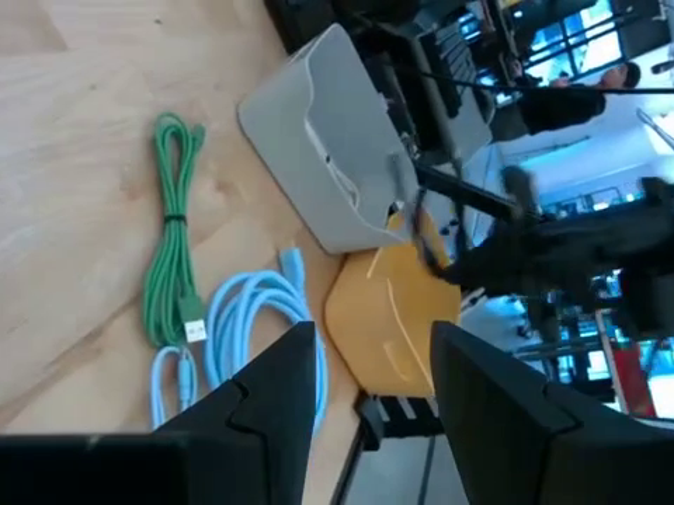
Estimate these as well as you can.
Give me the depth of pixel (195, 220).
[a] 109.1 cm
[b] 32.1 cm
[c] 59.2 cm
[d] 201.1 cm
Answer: b
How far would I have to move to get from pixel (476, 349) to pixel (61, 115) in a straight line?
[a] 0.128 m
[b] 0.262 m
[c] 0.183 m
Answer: b
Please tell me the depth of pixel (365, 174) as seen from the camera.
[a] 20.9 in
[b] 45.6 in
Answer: a
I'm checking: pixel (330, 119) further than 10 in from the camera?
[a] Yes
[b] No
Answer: a
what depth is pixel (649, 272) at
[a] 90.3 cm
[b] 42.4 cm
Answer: b
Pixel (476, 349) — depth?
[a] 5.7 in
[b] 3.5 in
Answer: b
